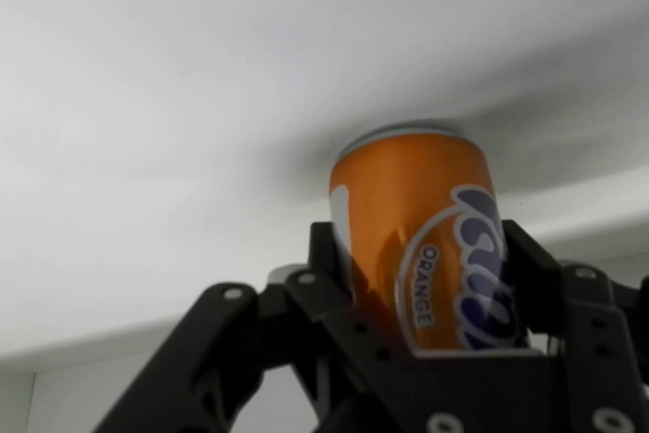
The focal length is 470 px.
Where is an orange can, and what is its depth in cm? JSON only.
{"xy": [420, 233], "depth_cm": 13.3}
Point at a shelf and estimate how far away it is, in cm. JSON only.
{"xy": [105, 149], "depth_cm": 14.5}
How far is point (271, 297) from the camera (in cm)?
12.1
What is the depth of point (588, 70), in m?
0.137
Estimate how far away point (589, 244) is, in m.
0.275
